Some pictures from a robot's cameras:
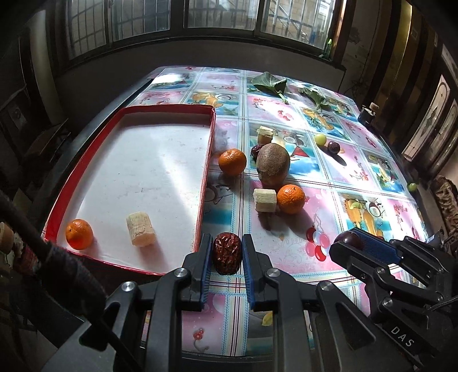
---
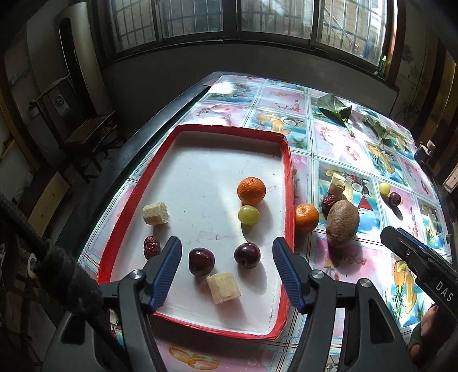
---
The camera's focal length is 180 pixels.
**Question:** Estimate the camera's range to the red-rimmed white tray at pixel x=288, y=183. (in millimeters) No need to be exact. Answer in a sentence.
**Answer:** I'd say 222 millimetres.

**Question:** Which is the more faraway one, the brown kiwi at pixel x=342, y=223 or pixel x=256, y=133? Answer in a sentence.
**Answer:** That would be pixel x=256, y=133.

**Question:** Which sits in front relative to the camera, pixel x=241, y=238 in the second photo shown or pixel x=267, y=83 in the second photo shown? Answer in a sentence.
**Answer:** Pretty sure it's pixel x=241, y=238 in the second photo shown.

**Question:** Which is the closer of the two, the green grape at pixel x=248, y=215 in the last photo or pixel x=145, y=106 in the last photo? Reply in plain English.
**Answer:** The green grape at pixel x=248, y=215 in the last photo, I think.

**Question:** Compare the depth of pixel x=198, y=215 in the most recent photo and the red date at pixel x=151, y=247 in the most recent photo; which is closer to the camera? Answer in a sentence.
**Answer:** That's the red date at pixel x=151, y=247 in the most recent photo.

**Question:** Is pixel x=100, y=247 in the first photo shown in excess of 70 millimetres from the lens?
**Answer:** Yes

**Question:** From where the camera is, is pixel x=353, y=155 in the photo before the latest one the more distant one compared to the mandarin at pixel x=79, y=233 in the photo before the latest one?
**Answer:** Yes

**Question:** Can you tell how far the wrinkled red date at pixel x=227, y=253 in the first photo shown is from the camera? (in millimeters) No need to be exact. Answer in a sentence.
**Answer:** It's 108 millimetres away.

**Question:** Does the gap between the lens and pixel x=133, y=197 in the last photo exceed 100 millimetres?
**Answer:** Yes

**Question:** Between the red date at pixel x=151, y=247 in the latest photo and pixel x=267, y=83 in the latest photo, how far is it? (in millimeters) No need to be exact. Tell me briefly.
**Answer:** Estimated: 547 millimetres.

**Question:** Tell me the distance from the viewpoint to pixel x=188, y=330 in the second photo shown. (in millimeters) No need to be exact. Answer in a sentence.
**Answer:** It's 138 millimetres away.

